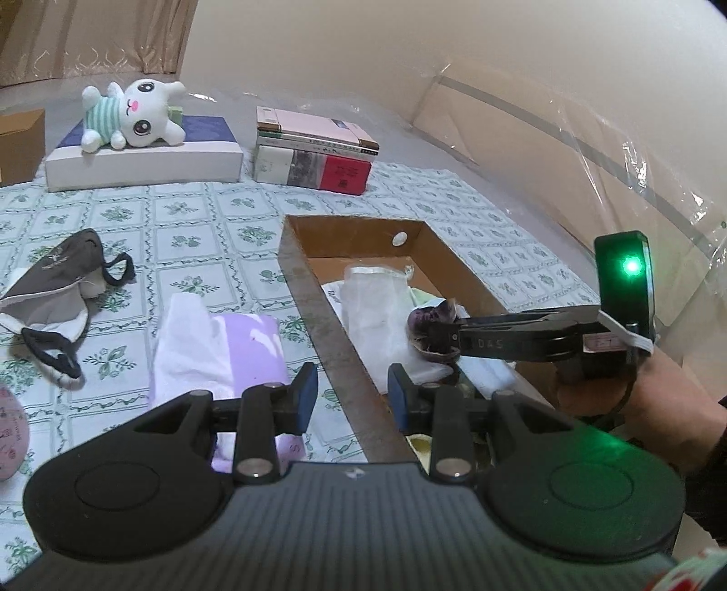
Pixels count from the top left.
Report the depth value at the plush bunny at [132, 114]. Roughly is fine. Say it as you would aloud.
three hundred ninety-four millimetres
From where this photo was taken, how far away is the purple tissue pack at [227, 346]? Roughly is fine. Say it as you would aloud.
two hundred fourteen millimetres
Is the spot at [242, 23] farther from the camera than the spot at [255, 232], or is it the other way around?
the spot at [242, 23]
